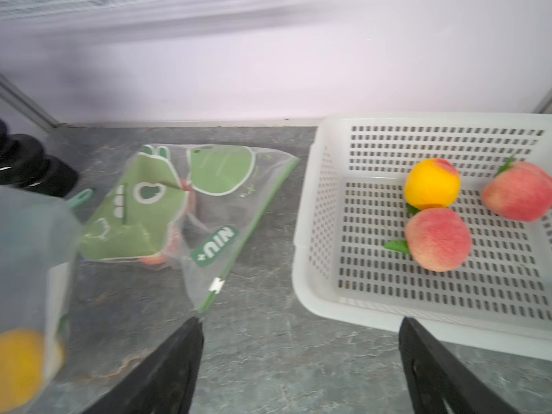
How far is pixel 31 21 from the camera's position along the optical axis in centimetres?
49.1

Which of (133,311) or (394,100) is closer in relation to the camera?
(133,311)

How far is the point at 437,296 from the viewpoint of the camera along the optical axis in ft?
0.943

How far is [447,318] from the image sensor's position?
267mm

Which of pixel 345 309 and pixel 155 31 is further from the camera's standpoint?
pixel 155 31

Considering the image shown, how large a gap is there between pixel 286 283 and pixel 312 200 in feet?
0.424

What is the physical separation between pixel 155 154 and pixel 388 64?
1.356ft

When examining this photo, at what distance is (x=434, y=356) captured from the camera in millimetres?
68

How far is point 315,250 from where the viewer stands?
27.6cm

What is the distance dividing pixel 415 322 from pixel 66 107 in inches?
34.38

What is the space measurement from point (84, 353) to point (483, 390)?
0.472 m

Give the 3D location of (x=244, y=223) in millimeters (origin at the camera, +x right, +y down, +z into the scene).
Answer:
(-41, 21, 322)

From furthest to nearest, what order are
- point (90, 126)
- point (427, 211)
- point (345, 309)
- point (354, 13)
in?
point (90, 126) > point (354, 13) > point (427, 211) > point (345, 309)

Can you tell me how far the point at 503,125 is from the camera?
0.275 metres

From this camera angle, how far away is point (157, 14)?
0.419 meters

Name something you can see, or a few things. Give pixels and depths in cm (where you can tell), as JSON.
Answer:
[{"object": "white perforated plastic basket", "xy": [324, 286]}, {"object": "green-printed bag", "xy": [151, 208], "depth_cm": 35.9}]

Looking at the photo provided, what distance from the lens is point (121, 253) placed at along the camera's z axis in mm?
353

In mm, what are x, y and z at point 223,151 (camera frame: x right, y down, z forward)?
(-80, -84, 379)
